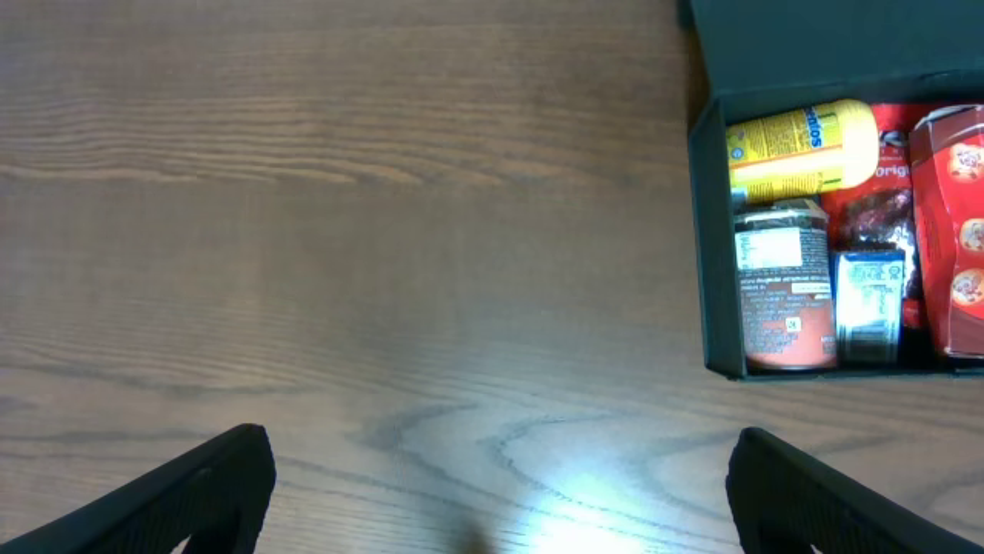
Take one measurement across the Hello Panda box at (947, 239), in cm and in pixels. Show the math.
True size ≈ 14.4 cm
Endpoints: (947, 108), (947, 354)
Size in the image = 354 − 108 = 246 px
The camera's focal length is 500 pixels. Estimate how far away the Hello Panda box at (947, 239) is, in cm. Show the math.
Distance from the camera = focal length × true size ÷ size in the image = 500 × 14.4 ÷ 246 = 29.3 cm
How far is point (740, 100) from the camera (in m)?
0.320
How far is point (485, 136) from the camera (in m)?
0.424
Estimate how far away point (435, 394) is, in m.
0.415
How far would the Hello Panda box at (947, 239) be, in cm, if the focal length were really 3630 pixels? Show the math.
Distance from the camera = focal length × true size ÷ size in the image = 3630 × 14.4 ÷ 246 = 212.5 cm
